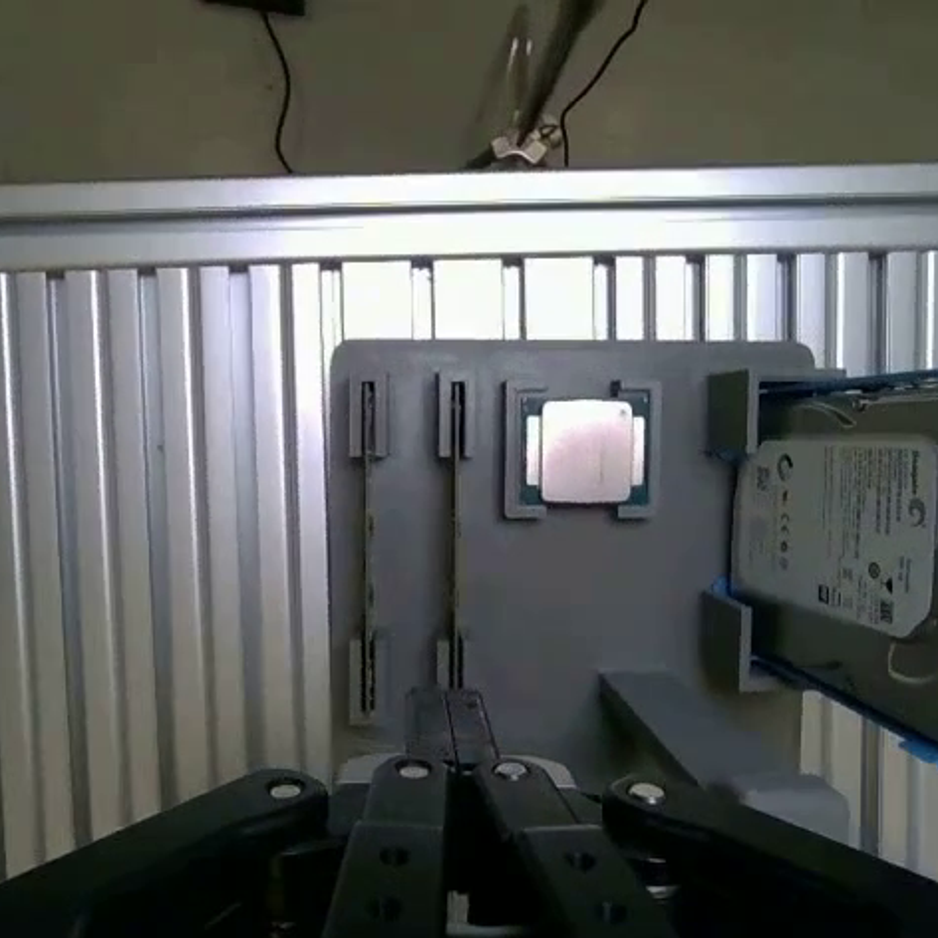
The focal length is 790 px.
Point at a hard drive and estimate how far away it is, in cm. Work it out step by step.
Pixel: (871, 505)
Edge pixels: (873, 392), (873, 712)
Apparent size = 712 - 392 = 320 px
Actual size ~ 10.0 cm
Depth = focal length * actual size / apparent size = 790 * 10.0 / 320 = 24.7 cm
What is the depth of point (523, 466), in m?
0.327
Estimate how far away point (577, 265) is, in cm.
34.0
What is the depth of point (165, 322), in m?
0.341
